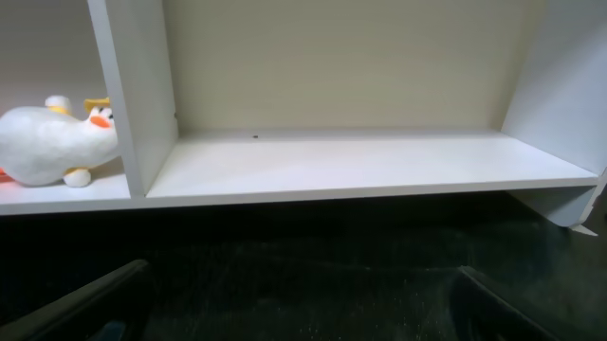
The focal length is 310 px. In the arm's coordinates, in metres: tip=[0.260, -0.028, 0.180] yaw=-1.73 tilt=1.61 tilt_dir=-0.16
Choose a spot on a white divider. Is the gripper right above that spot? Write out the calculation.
White divider: pixel (127, 20)
Going straight down, the gripper lands: below the picture
Error right in the picture ≈ -0.157 m
Error up in the picture ≈ 0.225 m
Picture right, in the arm's axes = (cos(yaw), sin(yaw)) = (cos(-1.73), sin(-1.73)) = (-0.159, -0.987)
Picture up, in the arm's axes = (-sin(yaw), cos(yaw)) = (0.987, -0.159)
Move = error right * picture right + error up * picture up = -0.157 * (-0.159, -0.987) + 0.225 * (0.987, -0.159) = (0.247, 0.119) m
Target = tip + move = (0.260, -0.028) + (0.247, 0.119) = (0.507, 0.091) m
Length of the move = sqrt(0.247^2 + 0.119^2) = 0.274 m
Lined up (within 0.02 m)? 0.274 >= 0.02, so no
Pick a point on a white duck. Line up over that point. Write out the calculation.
White duck: pixel (55, 145)
Going straight down, the gripper lands: below the picture
Error right in the picture ≈ -0.228 m
Error up in the picture ≈ 0.186 m
Picture right, in the arm's axes = (cos(yaw), sin(yaw)) = (cos(-1.73), sin(-1.73)) = (-0.159, -0.987)
Picture up, in the arm's axes = (-sin(yaw), cos(yaw)) = (0.987, -0.159)
Move = error right * picture right + error up * picture up = -0.228 * (-0.159, -0.987) + 0.186 * (0.987, -0.159) = (0.220, 0.195) m
Target = tip + move = (0.260, -0.028) + (0.220, 0.195) = (0.480, 0.167) m
Length of the move = sqrt(0.220^2 + 0.195^2) = 0.294 m
Lined up before the move (within 0.02 m)? 0.294 >= 0.02, so no
